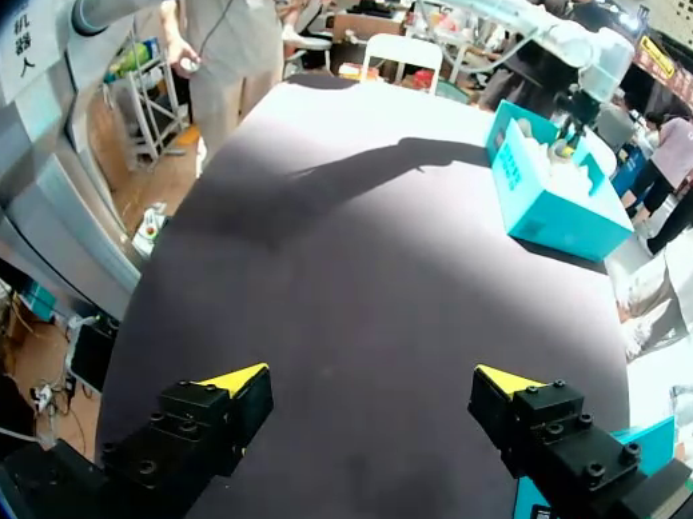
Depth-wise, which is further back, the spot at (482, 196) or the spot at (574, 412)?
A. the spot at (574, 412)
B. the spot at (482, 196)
B.
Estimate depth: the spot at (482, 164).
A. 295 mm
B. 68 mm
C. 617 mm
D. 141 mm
C.
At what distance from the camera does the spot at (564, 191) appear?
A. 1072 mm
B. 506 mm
B.
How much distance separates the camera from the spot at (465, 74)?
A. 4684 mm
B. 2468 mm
B.
